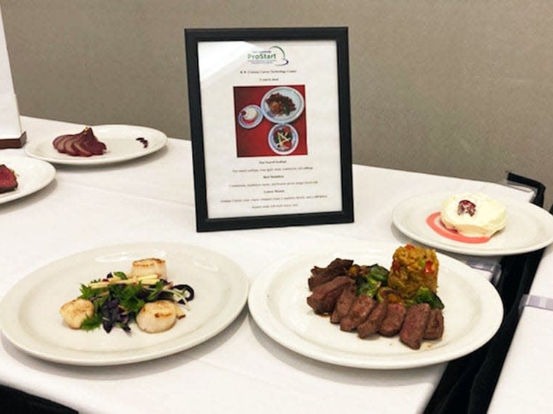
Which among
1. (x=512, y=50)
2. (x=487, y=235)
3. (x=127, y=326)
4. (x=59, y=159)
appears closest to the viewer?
(x=127, y=326)

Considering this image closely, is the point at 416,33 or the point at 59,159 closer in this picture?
the point at 59,159

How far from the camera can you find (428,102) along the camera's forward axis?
8.83 ft

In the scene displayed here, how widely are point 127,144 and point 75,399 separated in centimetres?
106

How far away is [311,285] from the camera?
0.96 m

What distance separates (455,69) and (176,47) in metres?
1.38

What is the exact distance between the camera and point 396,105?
109 inches

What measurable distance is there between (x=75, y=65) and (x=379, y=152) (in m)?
1.80

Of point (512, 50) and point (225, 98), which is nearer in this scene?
point (225, 98)

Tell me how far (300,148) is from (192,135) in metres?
0.21

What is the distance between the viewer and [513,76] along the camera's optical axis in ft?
8.17

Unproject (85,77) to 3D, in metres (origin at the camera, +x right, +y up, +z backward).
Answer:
(-1.06, 0.72, -3.53)

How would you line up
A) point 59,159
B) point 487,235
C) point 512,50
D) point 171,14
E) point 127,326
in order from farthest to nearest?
point 171,14
point 512,50
point 59,159
point 487,235
point 127,326

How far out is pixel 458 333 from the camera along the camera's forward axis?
86 cm

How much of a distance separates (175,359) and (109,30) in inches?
113

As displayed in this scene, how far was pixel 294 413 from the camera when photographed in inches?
28.7

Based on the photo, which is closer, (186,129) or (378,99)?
(378,99)

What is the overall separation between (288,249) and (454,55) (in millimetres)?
1732

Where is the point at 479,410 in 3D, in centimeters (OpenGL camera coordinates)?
(25, -25, -77)

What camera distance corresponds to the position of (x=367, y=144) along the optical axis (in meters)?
2.89

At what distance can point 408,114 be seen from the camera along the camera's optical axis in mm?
2748

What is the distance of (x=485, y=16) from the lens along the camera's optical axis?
8.11 feet

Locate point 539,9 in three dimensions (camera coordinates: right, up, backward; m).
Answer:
(0.98, 0.74, -2.37)
